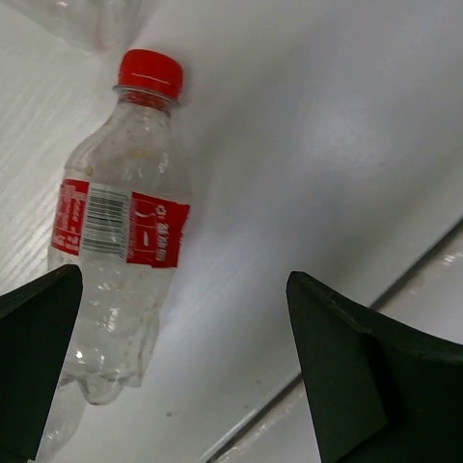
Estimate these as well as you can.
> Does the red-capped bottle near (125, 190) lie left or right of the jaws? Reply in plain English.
The red-capped bottle? left.
